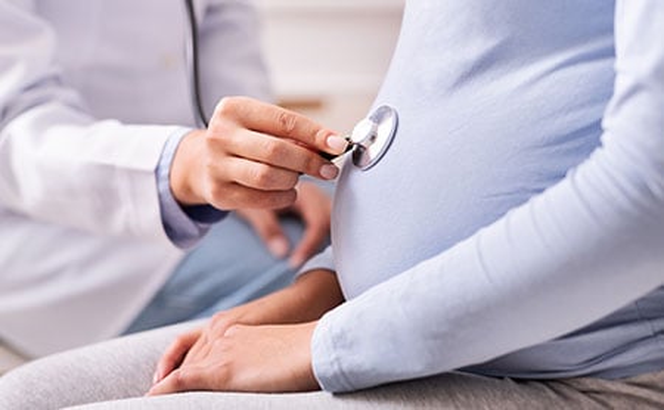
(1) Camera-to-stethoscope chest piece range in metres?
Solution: Around 1.056 m.
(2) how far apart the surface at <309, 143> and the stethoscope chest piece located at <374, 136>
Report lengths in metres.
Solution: Close to 0.051 m.
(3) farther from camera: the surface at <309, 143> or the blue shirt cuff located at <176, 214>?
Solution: It would be the blue shirt cuff located at <176, 214>.
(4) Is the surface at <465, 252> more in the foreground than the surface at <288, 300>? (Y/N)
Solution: Y
